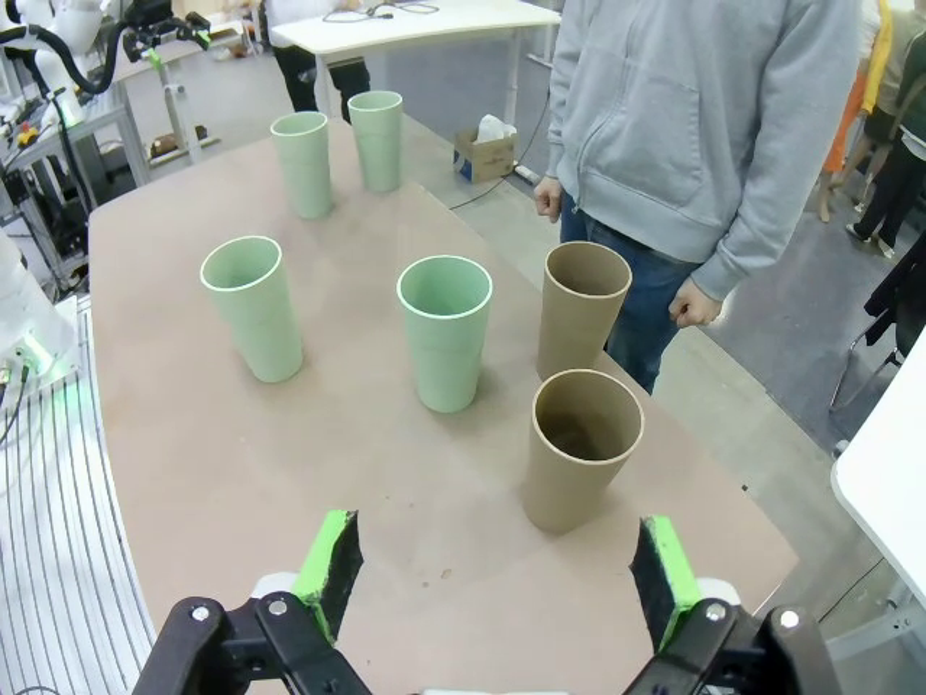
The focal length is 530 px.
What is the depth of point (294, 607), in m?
0.087
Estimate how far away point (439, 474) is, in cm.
52.1
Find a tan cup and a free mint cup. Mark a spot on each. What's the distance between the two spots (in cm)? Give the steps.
Tan cup: at (586, 427), depth ≈ 45.7 cm
Free mint cup: at (444, 290), depth ≈ 54.2 cm
Gap in the image plane ≈ 18.4 cm
Depth gap = 54.2 - 45.7 = 8.5 cm
Distance = sqrt(gap in the image plane^2 + depth gap^2) = sqrt(18.4^2 + 8.5^2) = 20.3 cm
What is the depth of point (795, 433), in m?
1.422
